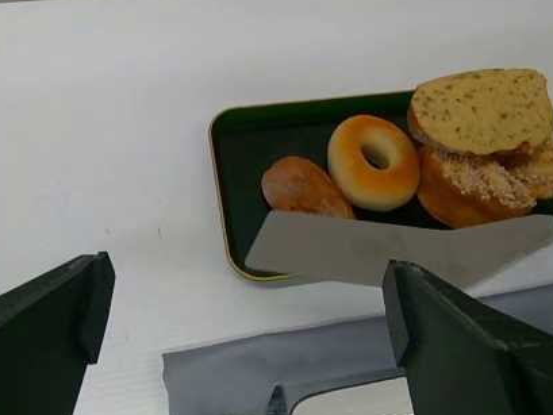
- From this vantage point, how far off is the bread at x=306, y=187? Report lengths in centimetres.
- 47.6 centimeters.
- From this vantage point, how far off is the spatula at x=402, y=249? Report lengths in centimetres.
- 26.2 centimeters.
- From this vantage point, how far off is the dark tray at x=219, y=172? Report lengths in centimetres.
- 50.1 centimeters.
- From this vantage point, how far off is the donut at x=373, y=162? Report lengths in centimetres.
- 50.5 centimeters.
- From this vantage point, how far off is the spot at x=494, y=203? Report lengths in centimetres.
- 43.6 centimeters.
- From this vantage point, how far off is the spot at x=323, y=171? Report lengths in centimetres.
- 49.3 centimeters.
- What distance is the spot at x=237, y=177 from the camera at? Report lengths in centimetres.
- 50.2 centimeters.
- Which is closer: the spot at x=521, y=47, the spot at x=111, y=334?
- The spot at x=111, y=334.
